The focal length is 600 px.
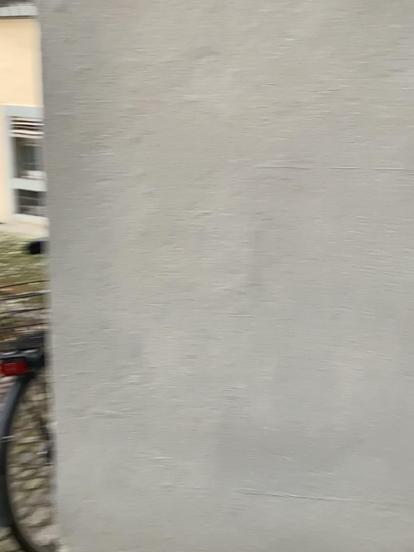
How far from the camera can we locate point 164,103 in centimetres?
130

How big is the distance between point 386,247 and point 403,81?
359mm

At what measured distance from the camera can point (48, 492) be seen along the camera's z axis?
7.82 ft

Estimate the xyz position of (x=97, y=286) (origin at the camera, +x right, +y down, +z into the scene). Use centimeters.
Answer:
(-27, 3, 145)

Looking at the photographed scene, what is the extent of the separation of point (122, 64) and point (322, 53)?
1.40ft

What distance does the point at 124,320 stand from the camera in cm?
148

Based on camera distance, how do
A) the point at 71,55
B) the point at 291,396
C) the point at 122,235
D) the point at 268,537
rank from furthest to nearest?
1. the point at 268,537
2. the point at 291,396
3. the point at 122,235
4. the point at 71,55

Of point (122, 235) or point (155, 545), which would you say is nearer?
point (122, 235)

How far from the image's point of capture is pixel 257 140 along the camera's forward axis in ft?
4.29

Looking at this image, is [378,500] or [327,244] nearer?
[327,244]

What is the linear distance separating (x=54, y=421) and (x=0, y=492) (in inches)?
26.1

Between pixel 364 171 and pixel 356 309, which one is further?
pixel 356 309

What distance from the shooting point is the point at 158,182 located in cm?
136

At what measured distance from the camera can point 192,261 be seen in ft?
4.64

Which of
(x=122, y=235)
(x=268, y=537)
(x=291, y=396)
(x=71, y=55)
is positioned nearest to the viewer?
(x=71, y=55)

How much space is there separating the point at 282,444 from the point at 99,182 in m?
0.79

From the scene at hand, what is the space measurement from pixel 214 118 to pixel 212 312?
18.0 inches

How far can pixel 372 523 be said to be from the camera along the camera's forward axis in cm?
159

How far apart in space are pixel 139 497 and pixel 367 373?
27.2 inches

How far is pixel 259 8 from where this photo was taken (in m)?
1.22

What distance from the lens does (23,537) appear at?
2022 mm

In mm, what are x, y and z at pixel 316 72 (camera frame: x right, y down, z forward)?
(230, -427, 1252)

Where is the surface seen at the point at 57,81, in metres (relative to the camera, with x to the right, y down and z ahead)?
(-0.34, -0.44, 1.32)
